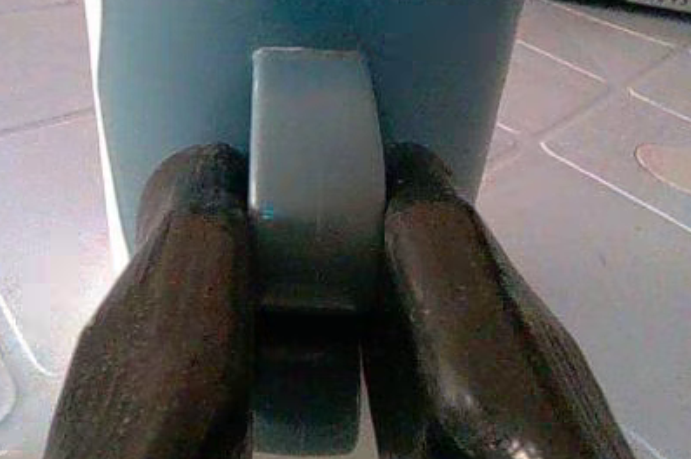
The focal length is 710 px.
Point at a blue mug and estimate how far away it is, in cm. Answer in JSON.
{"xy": [305, 18], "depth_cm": 9.0}
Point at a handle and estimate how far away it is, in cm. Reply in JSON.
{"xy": [138, 414], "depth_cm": 5.6}
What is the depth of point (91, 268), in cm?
17.9
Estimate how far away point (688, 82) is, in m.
0.36
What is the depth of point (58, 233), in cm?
18.8
